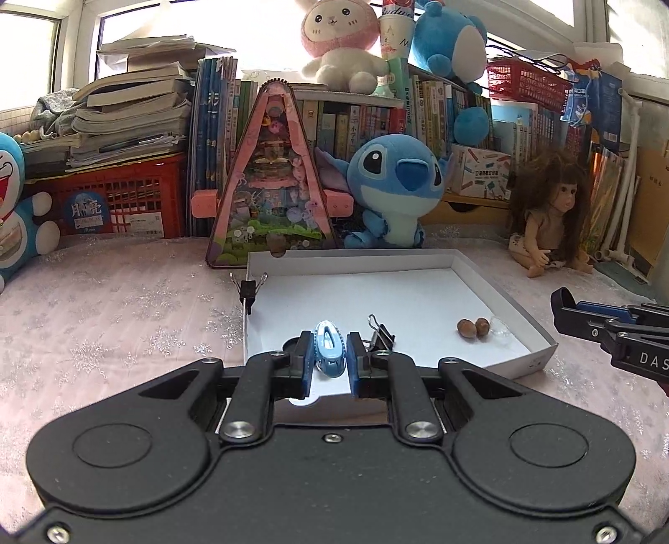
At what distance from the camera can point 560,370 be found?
265 millimetres

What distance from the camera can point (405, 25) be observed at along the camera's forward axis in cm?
45.9

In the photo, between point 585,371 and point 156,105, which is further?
point 156,105

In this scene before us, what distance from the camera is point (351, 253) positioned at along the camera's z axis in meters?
0.410

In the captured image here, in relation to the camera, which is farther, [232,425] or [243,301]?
[243,301]

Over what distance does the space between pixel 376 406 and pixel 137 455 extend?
198mm

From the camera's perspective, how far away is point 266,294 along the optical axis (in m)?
0.353

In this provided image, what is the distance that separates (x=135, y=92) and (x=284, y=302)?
37.4 cm

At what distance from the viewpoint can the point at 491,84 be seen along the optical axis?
58.8cm

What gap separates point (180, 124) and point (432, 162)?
14.68 inches

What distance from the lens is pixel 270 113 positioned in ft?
1.107

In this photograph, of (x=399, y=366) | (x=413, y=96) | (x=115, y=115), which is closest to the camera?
(x=399, y=366)

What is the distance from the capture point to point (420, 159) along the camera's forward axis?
0.394 m

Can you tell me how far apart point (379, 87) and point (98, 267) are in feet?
1.912

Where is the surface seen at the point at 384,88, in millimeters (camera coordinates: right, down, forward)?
(101, -338, 530)

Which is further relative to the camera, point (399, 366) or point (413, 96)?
point (413, 96)

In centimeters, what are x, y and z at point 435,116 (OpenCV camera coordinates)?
(20.2, -28.6, 53.8)

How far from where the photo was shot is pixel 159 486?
0.124ft

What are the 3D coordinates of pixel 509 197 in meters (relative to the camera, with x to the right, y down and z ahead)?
(0.367, -0.137, 0.563)

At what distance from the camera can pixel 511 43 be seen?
1.845ft

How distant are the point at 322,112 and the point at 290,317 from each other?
34.9 centimetres

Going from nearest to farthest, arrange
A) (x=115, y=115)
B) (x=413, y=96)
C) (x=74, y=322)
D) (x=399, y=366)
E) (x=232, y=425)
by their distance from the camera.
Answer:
1. (x=232, y=425)
2. (x=399, y=366)
3. (x=74, y=322)
4. (x=115, y=115)
5. (x=413, y=96)

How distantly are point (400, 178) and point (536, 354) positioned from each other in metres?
0.274
